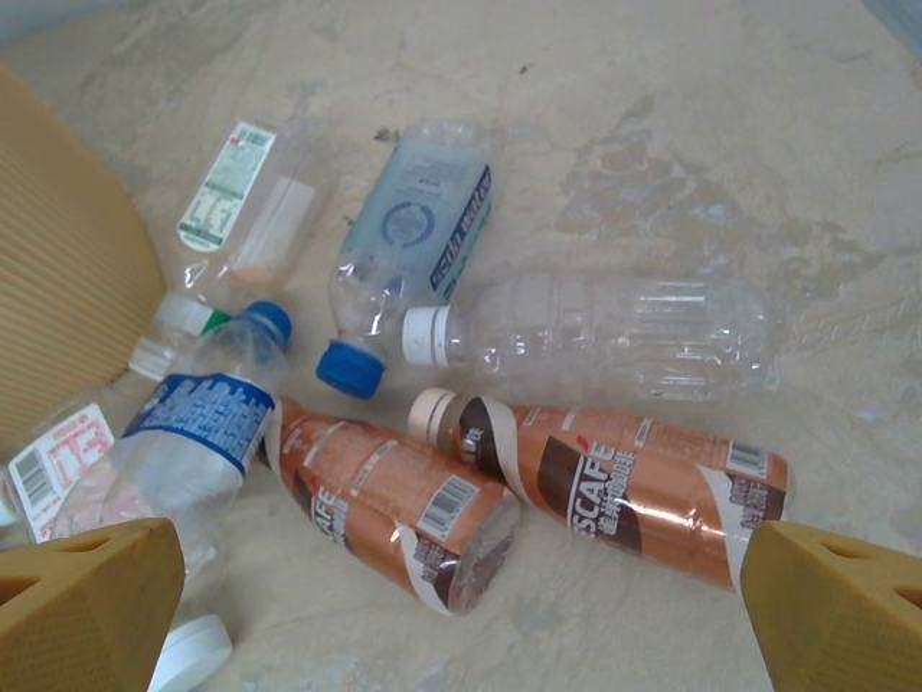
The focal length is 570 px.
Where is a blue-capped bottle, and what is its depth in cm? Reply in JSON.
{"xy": [414, 234], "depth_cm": 29.0}
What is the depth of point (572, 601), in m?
0.260
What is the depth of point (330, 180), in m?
0.387
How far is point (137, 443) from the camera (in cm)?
23.3
